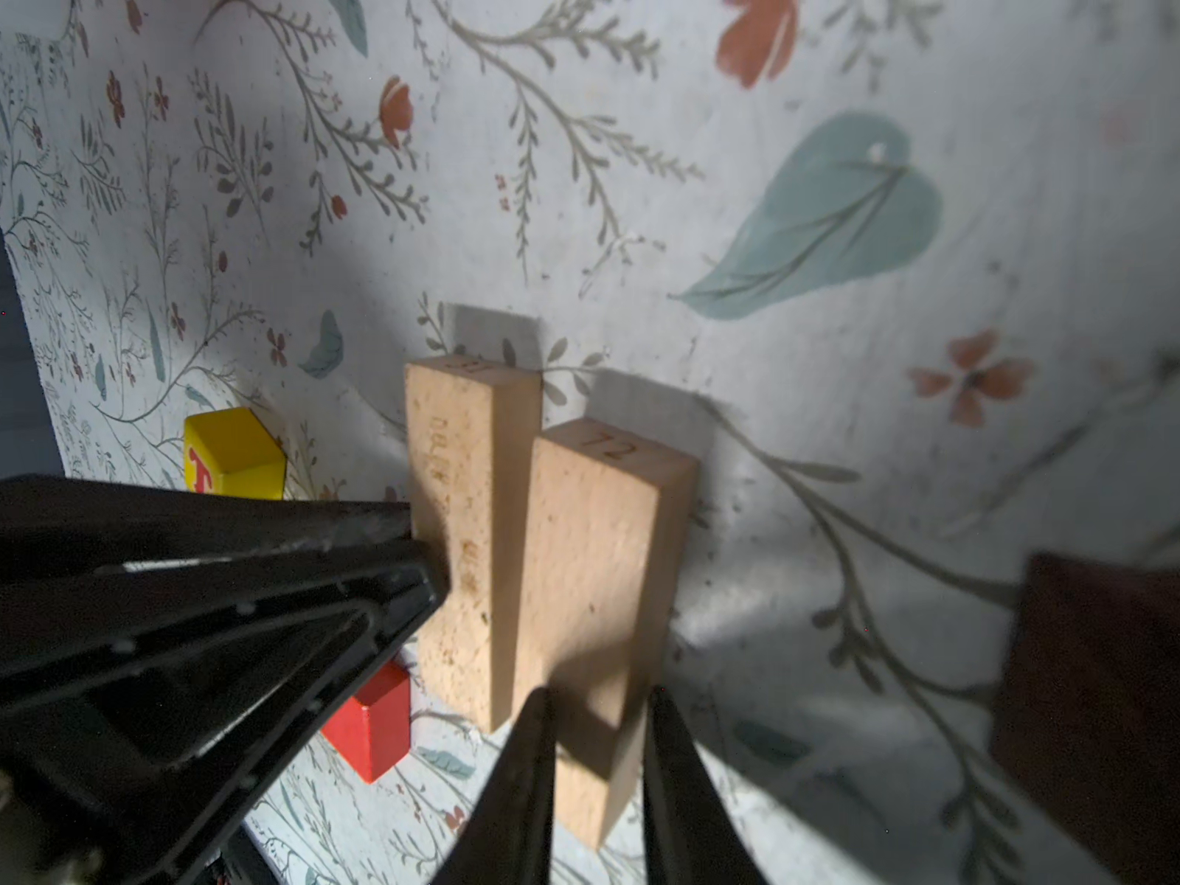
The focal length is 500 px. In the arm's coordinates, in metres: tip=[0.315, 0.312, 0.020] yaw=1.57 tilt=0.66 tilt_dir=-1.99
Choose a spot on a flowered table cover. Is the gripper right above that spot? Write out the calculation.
Flowered table cover: pixel (919, 253)
Where the gripper would land: (596, 716)
Error right in the picture ≈ 0.044 m
Error up in the picture ≈ 0.076 m
Picture right, in the arm's axes = (cos(yaw), sin(yaw)) = (cos(1.57), sin(1.57)) = (0.001, 1.000)
Picture up, in the arm's axes = (-sin(yaw), cos(yaw)) = (-1.000, 0.001)
Move = error right · picture right + error up · picture up = 0.044 · (0.001, 1.000) + 0.076 · (-1.000, 0.001) = (-0.076, 0.044) m
New position = tip + move = (0.315, 0.312) + (-0.076, 0.044) = (0.239, 0.356) m
Length of the move = √((-0.076)² + 0.044²) = 0.088 m
Lined up (within 0.02 m)? 0.088 ≥ 0.02, so no
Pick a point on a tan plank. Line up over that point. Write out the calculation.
Tan plank: pixel (609, 487)
Where the gripper would land: (596, 716)
Error right in the picture ≈ 0.007 m
Error up in the picture ≈ 0.046 m
Picture right, in the arm's axes = (cos(yaw), sin(yaw)) = (cos(1.57), sin(1.57)) = (0.001, 1.000)
Picture up, in the arm's axes = (-sin(yaw), cos(yaw)) = (-1.000, 0.001)
Move = error right · picture right + error up · picture up = 0.007 · (0.001, 1.000) + 0.046 · (-1.000, 0.001) = (-0.046, 0.007) m
New position = tip + move = (0.315, 0.312) + (-0.046, 0.007) = (0.269, 0.319) m
Length of the move = √((-0.046)² + 0.007²) = 0.047 m
Lined up already (within 0.02 m)? 0.047 ≥ 0.02, so no
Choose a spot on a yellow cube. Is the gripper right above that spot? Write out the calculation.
Yellow cube: pixel (236, 462)
Where the gripper would land: (596, 716)
Error right in the picture ≈ -0.137 m
Error up in the picture ≈ 0.027 m
Picture right, in the arm's axes = (cos(yaw), sin(yaw)) = (cos(1.57), sin(1.57)) = (0.001, 1.000)
Picture up, in the arm's axes = (-sin(yaw), cos(yaw)) = (-1.000, 0.001)
Move = error right · picture right + error up · picture up = -0.137 · (0.001, 1.000) + 0.027 · (-1.000, 0.001) = (-0.027, -0.137) m
New position = tip + move = (0.315, 0.312) + (-0.027, -0.137) = (0.288, 0.175) m
Length of the move = √((-0.027)² + (-0.137)²) = 0.140 m
Lined up (within 0.02 m)? 0.140 ≥ 0.02, so no
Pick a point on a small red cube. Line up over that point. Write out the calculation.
Small red cube: pixel (369, 729)
Where the gripper would land: (596, 716)
Error right in the picture ≈ -0.080 m
Error up in the picture ≈ -0.041 m
Picture right, in the arm's axes = (cos(yaw), sin(yaw)) = (cos(1.57), sin(1.57)) = (0.001, 1.000)
Picture up, in the arm's axes = (-sin(yaw), cos(yaw)) = (-1.000, 0.001)
Move = error right · picture right + error up · picture up = -0.080 · (0.001, 1.000) + (-0.041) · (-1.000, 0.001) = (0.041, -0.080) m
New position = tip + move = (0.315, 0.312) + (0.041, -0.080) = (0.356, 0.232) m
Length of the move = √(0.041² + (-0.080)²) = 0.090 m
Lined up already (within 0.02 m)? 0.090 ≥ 0.02, so no
